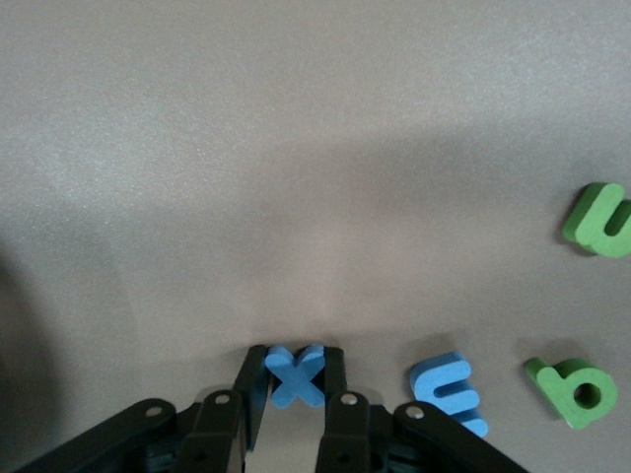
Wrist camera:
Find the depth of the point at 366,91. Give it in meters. 0.138 m.
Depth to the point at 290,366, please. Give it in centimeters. 14.8 cm.
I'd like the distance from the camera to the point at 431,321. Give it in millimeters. 153 mm.
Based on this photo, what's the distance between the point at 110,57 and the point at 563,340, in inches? 8.1 in.
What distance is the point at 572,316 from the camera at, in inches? 6.0 in.
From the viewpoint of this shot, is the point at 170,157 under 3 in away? No.
